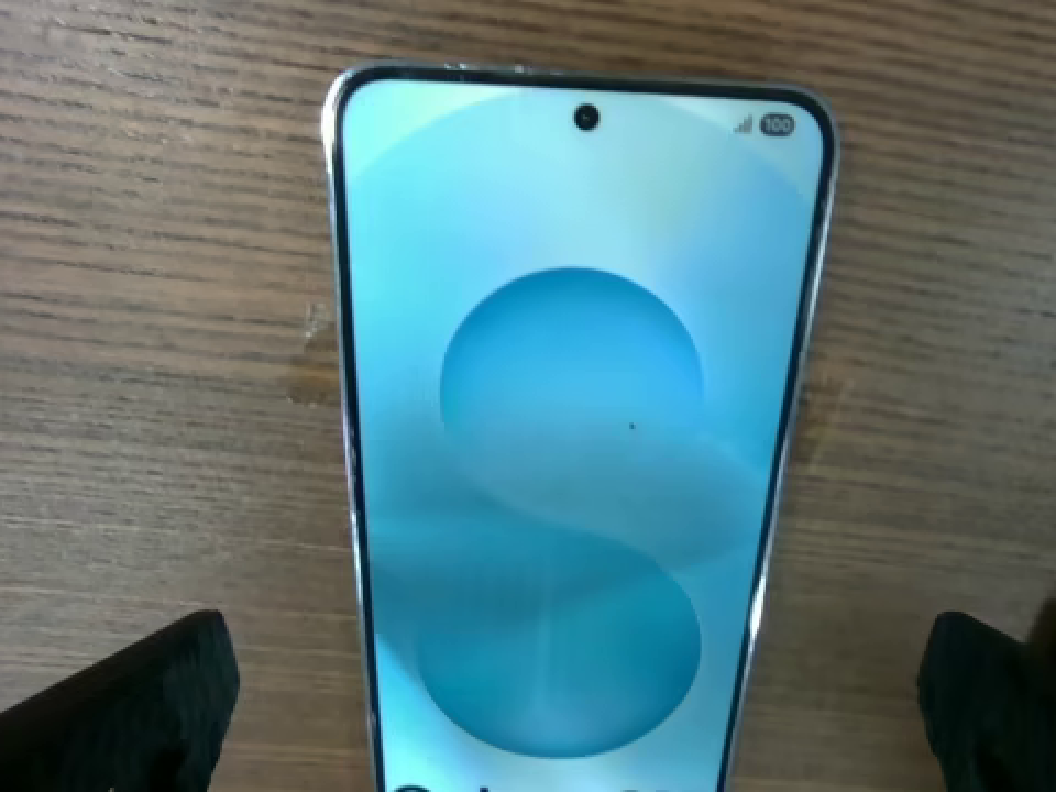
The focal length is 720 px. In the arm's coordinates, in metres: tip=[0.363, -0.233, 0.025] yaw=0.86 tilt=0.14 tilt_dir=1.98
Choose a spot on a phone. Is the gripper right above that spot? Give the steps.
Phone: pixel (584, 419)
Spot straight below the gripper: (571, 538)
Offset right in the picture ~ 0.002 m
Offset up in the picture ~ 0.023 m
Picture right, in the arm's axes = (cos(yaw), sin(yaw)) = (cos(0.86), sin(0.86)) = (0.652, 0.758)
Picture up, in the arm's axes = (-sin(yaw), cos(yaw)) = (-0.758, 0.652)
Move = offset right * picture right + offset up * picture up = 0.002 * (0.652, 0.758) + 0.023 * (-0.758, 0.652) = (-0.016, 0.017) m
New position = tip + move = (0.363, -0.233) + (-0.016, 0.017) = (0.347, -0.216) m
Distance to move = sqrt((-0.016)**2 + 0.017**2) = 0.023 m
Lined up (within 0.02 m)? 0.023 >= 0.02, so no
